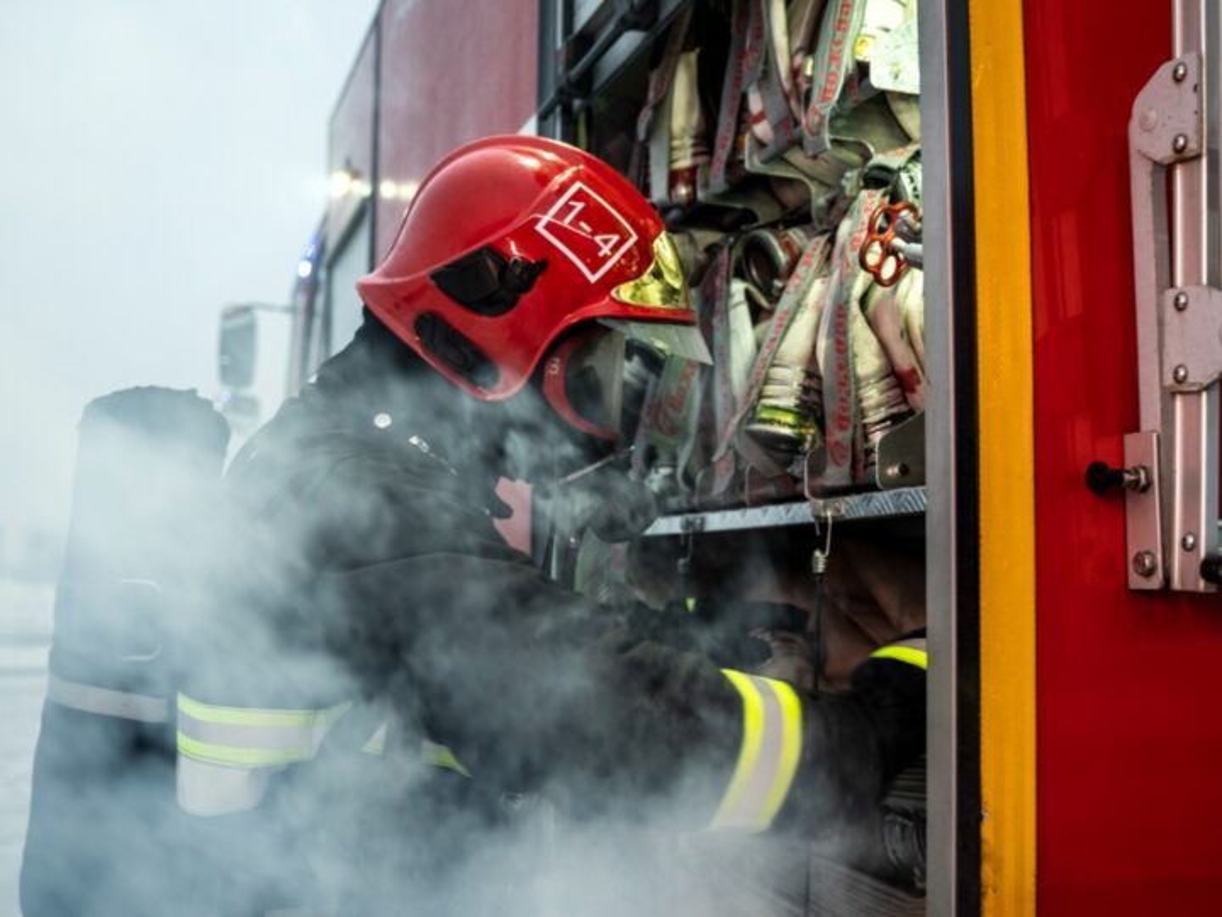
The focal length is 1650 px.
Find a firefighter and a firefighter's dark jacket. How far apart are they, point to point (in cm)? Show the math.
Firefighter: at (457, 618), depth: about 134.8 cm
Firefighter's dark jacket: at (486, 618), depth: about 134.5 cm
Offset in the image plane: about 2.4 cm
Depth offset = 134.8 - 134.5 = 0.3 cm
Distance = sqrt(offset in the image plane^2 + depth offset^2) = sqrt(2.4^2 + 0.3^2) = 2.4 cm
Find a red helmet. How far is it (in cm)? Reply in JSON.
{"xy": [526, 265], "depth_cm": 164.1}
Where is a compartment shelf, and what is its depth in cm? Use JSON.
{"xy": [798, 511], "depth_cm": 172.3}
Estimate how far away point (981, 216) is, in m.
1.200
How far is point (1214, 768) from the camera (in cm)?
117.9
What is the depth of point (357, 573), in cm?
137.3
